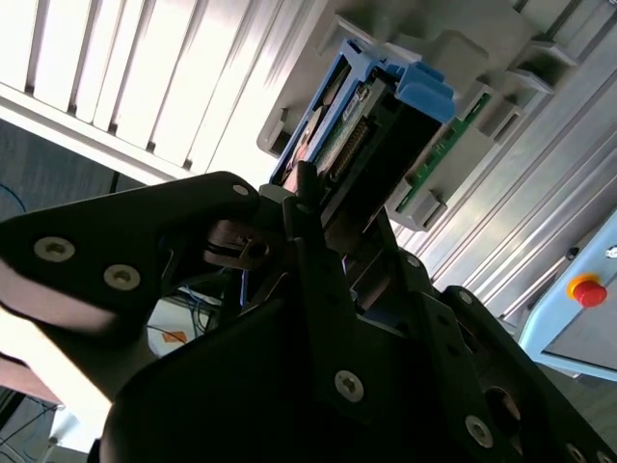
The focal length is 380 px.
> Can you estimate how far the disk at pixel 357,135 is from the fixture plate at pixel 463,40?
127 millimeters
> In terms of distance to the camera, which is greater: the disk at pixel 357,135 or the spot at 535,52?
the spot at 535,52
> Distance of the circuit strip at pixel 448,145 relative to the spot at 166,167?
283 millimeters
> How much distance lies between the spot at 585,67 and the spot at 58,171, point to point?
1451 millimeters
